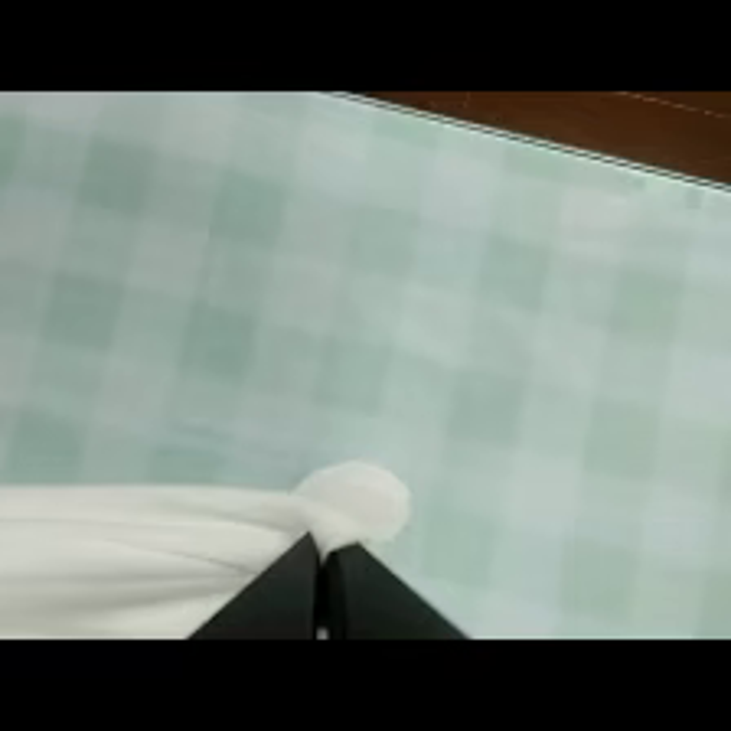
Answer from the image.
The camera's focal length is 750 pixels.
(1) Along the viewing direction, how far away is the spot at (540, 168) in cm? Digits only.
Solution: 46.1
(2) So is the spot at (722, 301) further from the camera than 19 cm, would you say?
Solution: yes
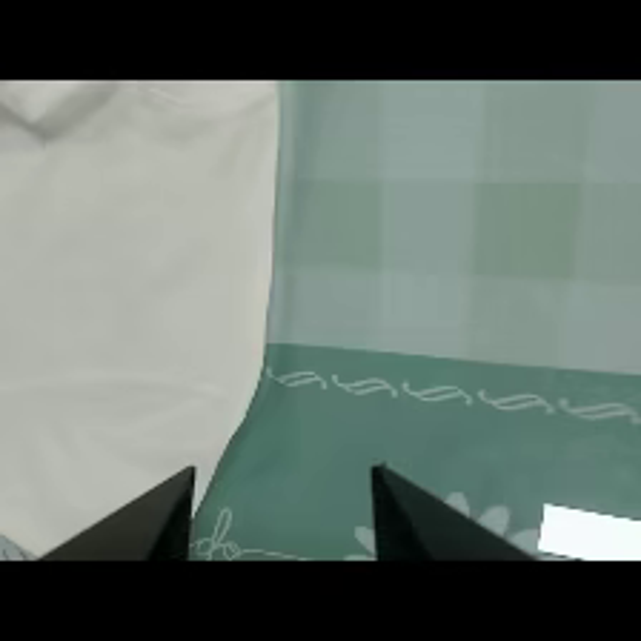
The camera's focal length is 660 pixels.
(3) Along the viewing direction, how far away is the spot at (545, 490) in cm? Digits only.
Solution: 32.6
(4) So is the spot at (50, 499) further from the camera than 50 cm, would you say?
Solution: no
